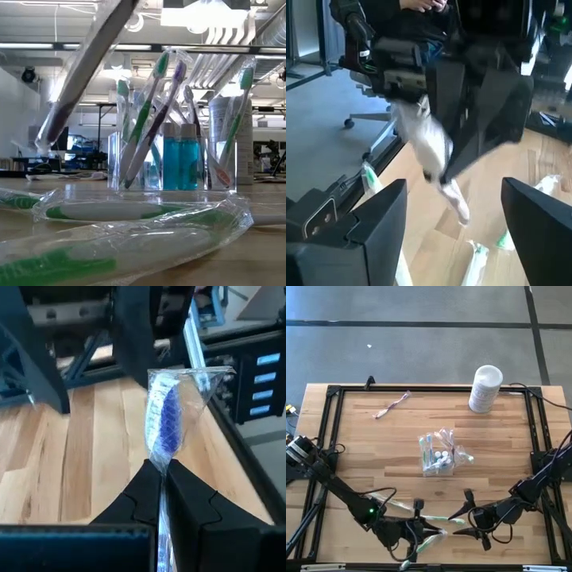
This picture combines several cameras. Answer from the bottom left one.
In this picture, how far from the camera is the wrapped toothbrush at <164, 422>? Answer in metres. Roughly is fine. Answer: 0.09m
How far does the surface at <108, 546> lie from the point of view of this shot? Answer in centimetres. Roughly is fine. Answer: 4cm
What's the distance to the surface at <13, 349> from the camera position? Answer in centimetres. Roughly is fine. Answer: 14cm
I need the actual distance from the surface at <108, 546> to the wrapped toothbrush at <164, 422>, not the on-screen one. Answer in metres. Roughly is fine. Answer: 0.06m
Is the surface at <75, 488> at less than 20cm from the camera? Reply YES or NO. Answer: NO
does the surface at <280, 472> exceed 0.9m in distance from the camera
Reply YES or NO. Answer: YES
